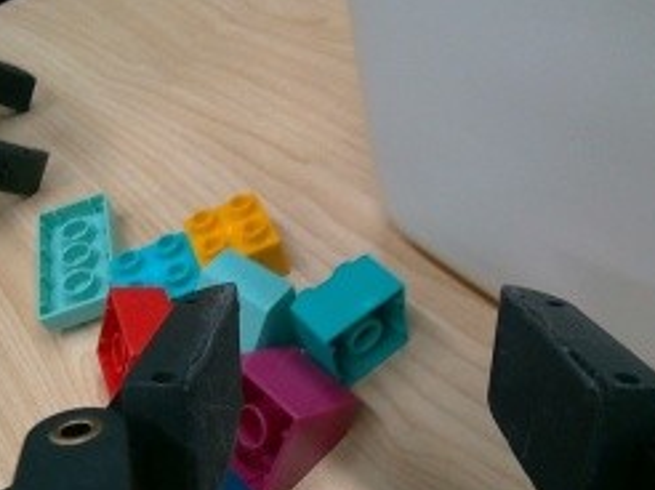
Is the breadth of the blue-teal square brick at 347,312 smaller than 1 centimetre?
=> Nope.
